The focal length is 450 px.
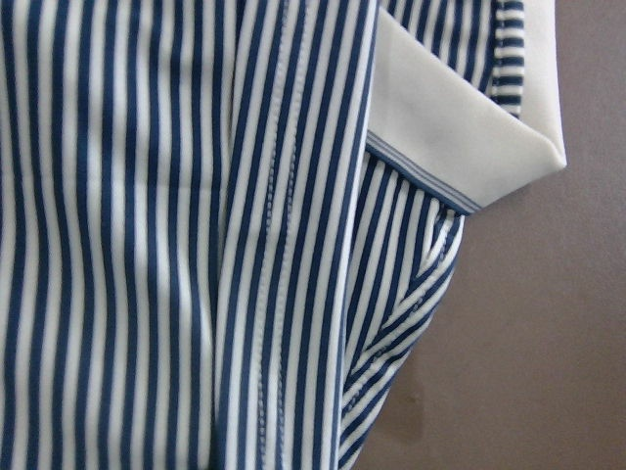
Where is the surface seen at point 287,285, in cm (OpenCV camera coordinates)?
(-0.8, 1.6, 14.0)

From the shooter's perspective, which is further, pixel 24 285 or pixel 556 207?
pixel 556 207

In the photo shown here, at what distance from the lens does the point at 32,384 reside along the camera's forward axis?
0.126 m

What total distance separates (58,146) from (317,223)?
3.00 inches

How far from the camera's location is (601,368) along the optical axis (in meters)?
0.186

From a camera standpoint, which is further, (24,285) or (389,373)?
(389,373)

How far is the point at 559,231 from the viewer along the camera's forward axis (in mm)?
179

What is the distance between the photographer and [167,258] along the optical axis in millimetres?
133

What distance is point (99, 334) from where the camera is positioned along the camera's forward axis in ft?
0.429

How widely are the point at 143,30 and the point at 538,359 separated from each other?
181 mm

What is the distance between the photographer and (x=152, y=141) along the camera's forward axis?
13.1cm

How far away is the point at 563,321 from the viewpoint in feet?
0.593

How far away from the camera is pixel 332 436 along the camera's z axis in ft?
0.468

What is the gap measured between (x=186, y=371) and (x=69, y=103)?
8.3cm

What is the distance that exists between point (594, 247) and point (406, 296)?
0.293 feet

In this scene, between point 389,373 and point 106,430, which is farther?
point 389,373

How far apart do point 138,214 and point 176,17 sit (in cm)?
6.0

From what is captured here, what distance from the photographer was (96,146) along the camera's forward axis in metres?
0.126

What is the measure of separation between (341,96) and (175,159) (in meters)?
0.054

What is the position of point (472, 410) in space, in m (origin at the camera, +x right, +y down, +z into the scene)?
(0.060, 0.067, 0.170)

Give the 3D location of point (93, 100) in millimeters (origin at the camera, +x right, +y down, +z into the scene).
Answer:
(-61, -37, 125)
